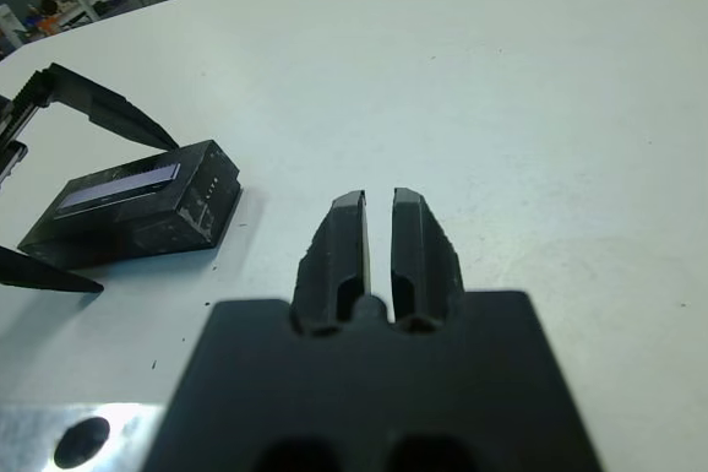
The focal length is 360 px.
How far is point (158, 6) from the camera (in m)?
0.62
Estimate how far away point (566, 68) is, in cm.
23.1
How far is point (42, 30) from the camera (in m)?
3.41
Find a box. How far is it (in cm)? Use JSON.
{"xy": [159, 222], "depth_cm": 18.4}
